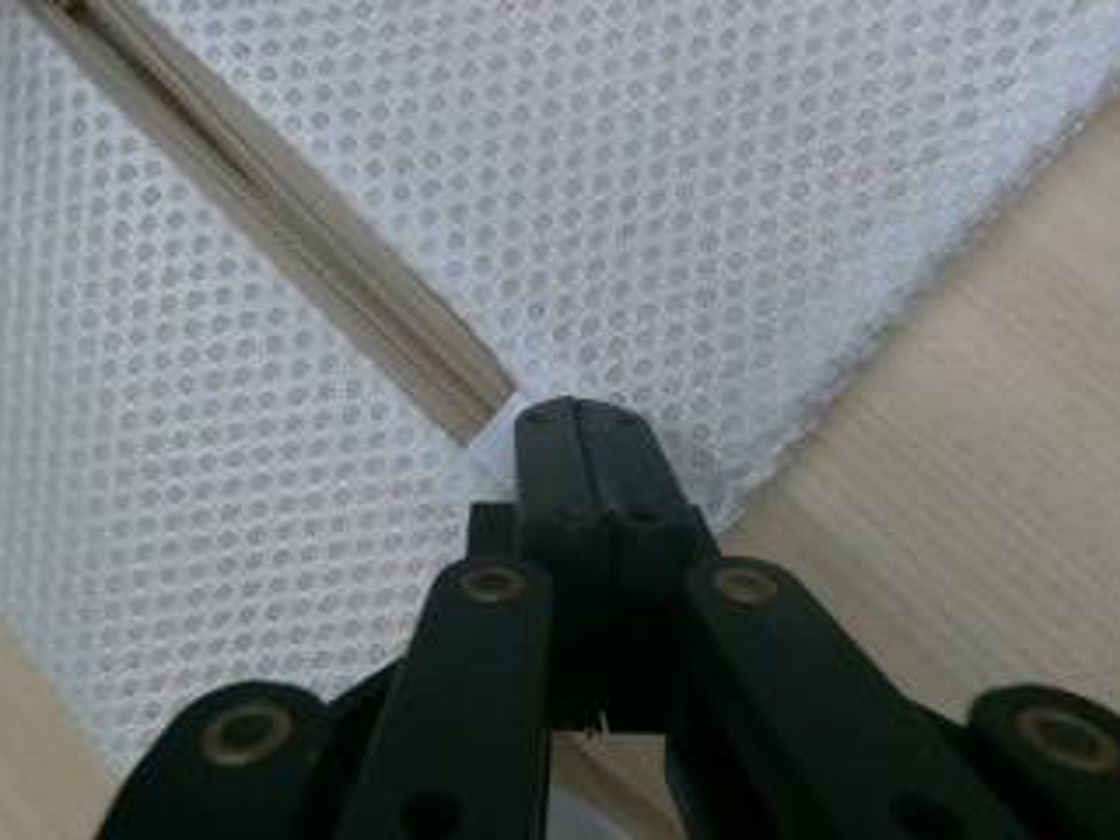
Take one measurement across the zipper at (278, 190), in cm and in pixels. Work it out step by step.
Actual size ≈ 1.4 cm
Edges: (243, 227), (304, 165)
Size in the image = √((304 − 243)² + (227 − 165)²) = 87 px
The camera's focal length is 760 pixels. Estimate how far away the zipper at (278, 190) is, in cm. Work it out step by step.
Distance = focal length × actual size ÷ size in the image = 760 × 1.4 ÷ 87 = 12.2 cm
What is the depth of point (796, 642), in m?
0.062
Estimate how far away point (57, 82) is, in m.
0.135
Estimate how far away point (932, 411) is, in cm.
10.6
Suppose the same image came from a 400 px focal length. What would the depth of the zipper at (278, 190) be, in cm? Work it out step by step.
Distance = focal length × actual size ÷ size in the image = 400 × 1.4 ÷ 87 = 6.4 cm
